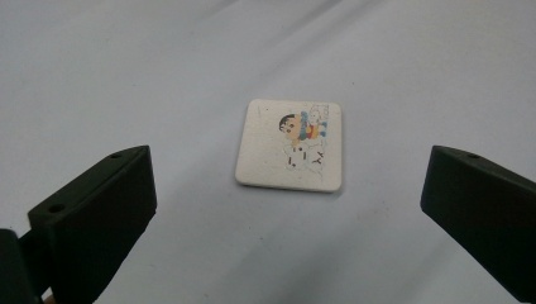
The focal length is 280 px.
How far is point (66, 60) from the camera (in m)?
0.217
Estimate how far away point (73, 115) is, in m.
0.190
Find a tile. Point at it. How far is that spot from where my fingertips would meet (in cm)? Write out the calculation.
Where the fingertips would meet: at (291, 170), depth ≈ 11.4 cm
Tile: at (291, 146), depth ≈ 16.4 cm
Ahead = object depth - fingertip depth = 16.4 - 11.4 = 5.0 cm
Right of the fingertips ≈ 0.4 cm
Down from the fingertips ≈ -1.1 cm
Straight-line distance = √(ahead² + right² + down²) = √(5.0² + 0.4² + (-1.1)²) = 5.1 cm
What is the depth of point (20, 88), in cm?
20.6
